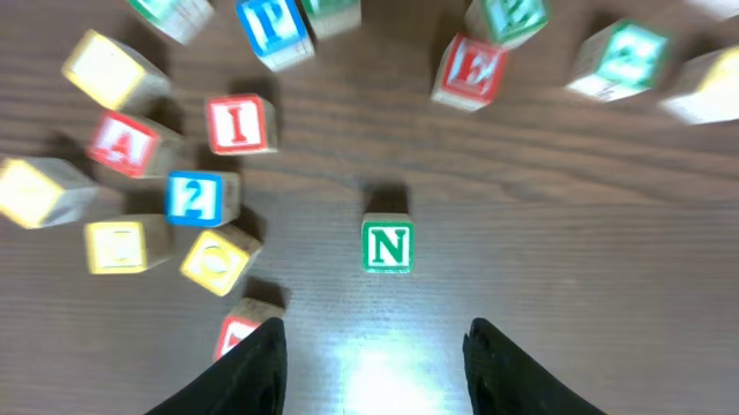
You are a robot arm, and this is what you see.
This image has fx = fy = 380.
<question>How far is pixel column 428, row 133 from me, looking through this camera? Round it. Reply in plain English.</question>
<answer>The camera depth at pixel column 428, row 133 is 9 inches.</answer>
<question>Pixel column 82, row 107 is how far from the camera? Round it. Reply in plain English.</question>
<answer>The camera depth at pixel column 82, row 107 is 9 inches.</answer>
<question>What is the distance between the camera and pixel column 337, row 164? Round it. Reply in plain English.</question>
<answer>The range from the camera to pixel column 337, row 164 is 9 inches.</answer>
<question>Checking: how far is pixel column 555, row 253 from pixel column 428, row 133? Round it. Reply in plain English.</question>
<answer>Pixel column 555, row 253 and pixel column 428, row 133 sit about 5 inches from each other.</answer>
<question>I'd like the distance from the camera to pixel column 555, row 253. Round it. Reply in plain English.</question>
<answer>The distance from the camera to pixel column 555, row 253 is 10 inches.</answer>
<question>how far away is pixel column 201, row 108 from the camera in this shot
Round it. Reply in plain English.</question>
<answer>Pixel column 201, row 108 appears at a camera distance of 9 inches.</answer>
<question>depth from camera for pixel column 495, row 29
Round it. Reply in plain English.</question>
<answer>Relative to the camera, pixel column 495, row 29 sits at a depth of 8 inches.</answer>
